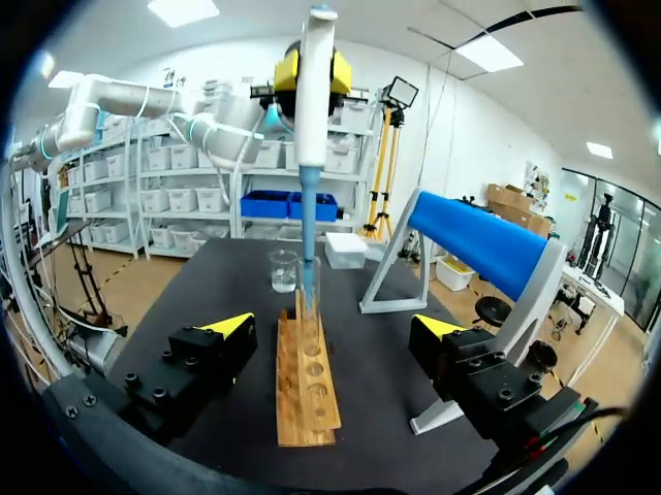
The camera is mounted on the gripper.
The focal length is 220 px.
Question: Estimate the real-world distance between the test tube at (x=309, y=281) and pixel (x=449, y=154).
A: 2.99 m B: 4.70 m
Answer: A: 2.99 m

Question: What's the distance to pixel (x=289, y=232) from the camera position?
A: 2.25 m B: 1.55 m
Answer: A: 2.25 m

Question: whats closer to the camera the test tube at (x=309, y=281) or pixel (x=486, y=319)
A: pixel (x=486, y=319) B: the test tube at (x=309, y=281)
Answer: B: the test tube at (x=309, y=281)

Question: So how much further back is pixel (x=464, y=145) than pixel (x=375, y=152), then?
A: 1.39 m B: 0.71 m
Answer: B: 0.71 m

